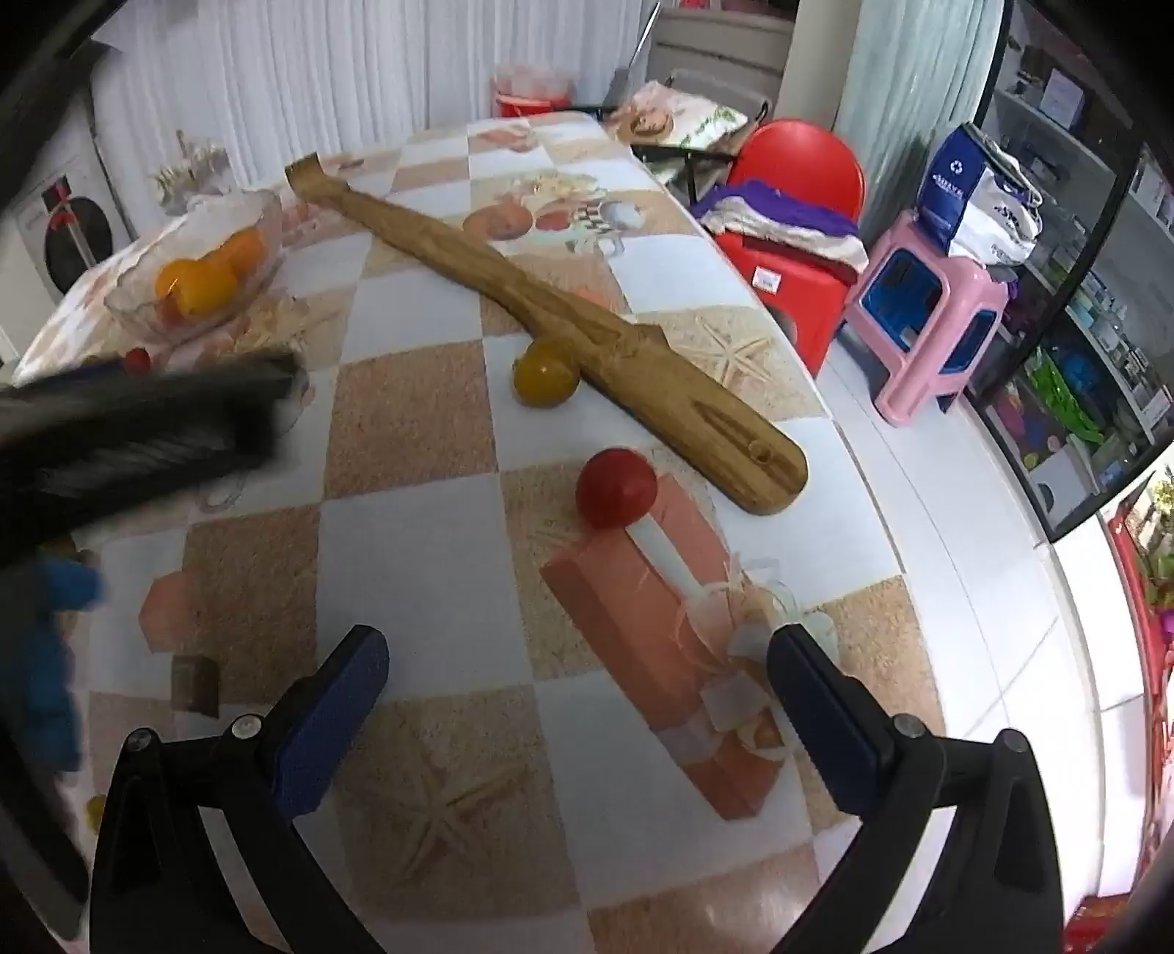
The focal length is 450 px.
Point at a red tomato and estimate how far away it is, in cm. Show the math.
Location: (617, 481)
Edges: (576, 488), (657, 488)
Span in pixels = 657 - 576 = 81 px
Physical span: about 2.3 cm
Depth = focal length * physical span / span in pixels = 450 * 2.3 / 81 = 12.8 cm
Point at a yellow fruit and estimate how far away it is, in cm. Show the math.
Location: (544, 372)
Edges: (515, 391), (572, 357)
Span in pixels = sqrt((572 - 515)^2 + (391 - 357)^2) = 66 px
Physical span: about 2.2 cm
Depth = focal length * physical span / span in pixels = 450 * 2.2 / 66 = 15.0 cm
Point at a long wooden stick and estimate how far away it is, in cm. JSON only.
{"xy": [756, 465], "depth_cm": 13.2}
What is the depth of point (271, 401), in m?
0.072
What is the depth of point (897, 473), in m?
0.842
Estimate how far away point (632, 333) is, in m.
0.159
